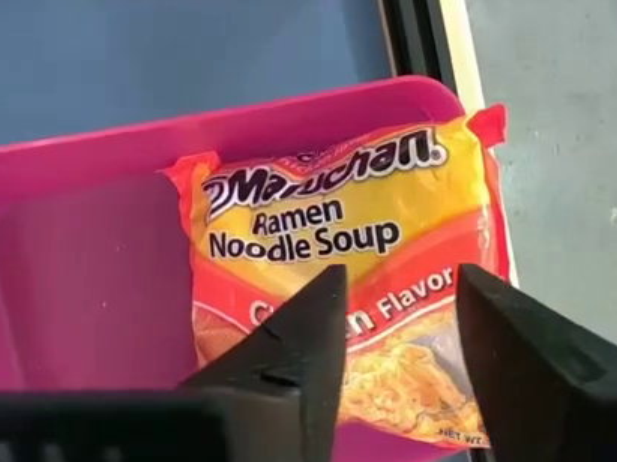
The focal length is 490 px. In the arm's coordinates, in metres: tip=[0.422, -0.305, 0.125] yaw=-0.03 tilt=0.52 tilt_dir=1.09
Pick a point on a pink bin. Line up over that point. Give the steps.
Pink bin: at (41, 264)
Spot straight below the gripper: (382, 290)
Offset right in the image ≈ -0.114 m
Offset up in the image ≈ 0.007 m
Image right, in the arm's axes = (cos(yaw), sin(yaw)) = (cos(-0.03), sin(-0.03)) = (1.000, -0.030)
Image up, in the arm's axes = (-sin(yaw), cos(yaw)) = (0.030, 1.000)
Move = offset right × image right + offset up × image up = -0.114 × (1.000, -0.030) + 0.007 × (0.030, 1.000) = (-0.114, 0.010) m
Goal = tip + move = (0.422, -0.305) + (-0.114, 0.010) = (0.308, -0.295) m
Distance to move = √((-0.114)² + 0.010²) = 0.114 m
Already lined up (within 0.02 m)? 0.114 ≥ 0.02, so no
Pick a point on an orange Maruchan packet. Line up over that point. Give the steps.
Orange Maruchan packet: at (380, 204)
Spot straight below the gripper: (382, 290)
Offset right in the image ≈ -0.001 m
Offset up in the image ≈ 0.024 m
Image right, in the arm's axes = (cos(yaw), sin(yaw)) = (cos(-0.03), sin(-0.03)) = (1.000, -0.030)
Image up, in the arm's axes = (-sin(yaw), cos(yaw)) = (0.030, 1.000)
Move = offset right × image right + offset up × image up = -0.001 × (1.000, -0.030) + 0.024 × (0.030, 1.000) = (0.000, 0.024) m
Goal = tip + move = (0.422, -0.305) + (0.000, 0.024) = (0.422, -0.281) m
Distance to move = √(0.000² + 0.024²) = 0.024 m
Already lined up (within 0.02 m)? 0.024 ≥ 0.02, so no
